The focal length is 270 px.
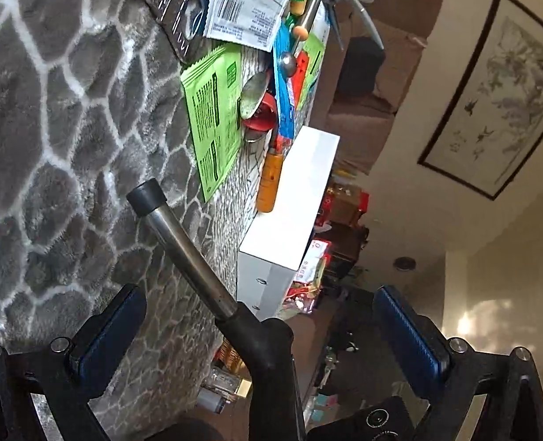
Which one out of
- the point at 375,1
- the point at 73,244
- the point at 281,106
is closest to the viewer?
the point at 73,244

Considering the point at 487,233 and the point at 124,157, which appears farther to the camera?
the point at 487,233

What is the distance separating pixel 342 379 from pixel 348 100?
3.75m

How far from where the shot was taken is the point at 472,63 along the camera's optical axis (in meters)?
1.27

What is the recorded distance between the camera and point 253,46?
17.0cm

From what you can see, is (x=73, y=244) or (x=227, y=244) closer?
(x=73, y=244)

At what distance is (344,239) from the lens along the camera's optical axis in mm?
2896

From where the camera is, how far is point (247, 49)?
0.584ft

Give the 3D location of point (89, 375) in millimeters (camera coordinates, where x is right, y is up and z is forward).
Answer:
(-53, -47, 58)

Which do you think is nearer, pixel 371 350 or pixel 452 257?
pixel 452 257

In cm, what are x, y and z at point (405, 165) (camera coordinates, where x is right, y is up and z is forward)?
(119.6, 47.7, 218.2)

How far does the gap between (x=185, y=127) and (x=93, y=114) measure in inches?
2.83

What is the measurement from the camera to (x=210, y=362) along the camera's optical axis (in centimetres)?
57.9

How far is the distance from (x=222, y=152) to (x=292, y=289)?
2.332 ft

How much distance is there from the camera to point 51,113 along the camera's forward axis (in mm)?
58

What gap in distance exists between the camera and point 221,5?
0.11m

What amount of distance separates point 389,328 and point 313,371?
239.4 centimetres

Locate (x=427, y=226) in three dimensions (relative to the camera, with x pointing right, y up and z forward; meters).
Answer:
(1.716, -0.083, 2.657)

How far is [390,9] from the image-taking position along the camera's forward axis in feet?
3.52

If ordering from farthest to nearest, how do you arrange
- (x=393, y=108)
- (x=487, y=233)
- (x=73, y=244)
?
(x=487, y=233) → (x=393, y=108) → (x=73, y=244)

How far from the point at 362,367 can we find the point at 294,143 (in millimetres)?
4050

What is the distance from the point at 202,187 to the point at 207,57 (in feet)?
0.32

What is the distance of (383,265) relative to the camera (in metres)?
3.48
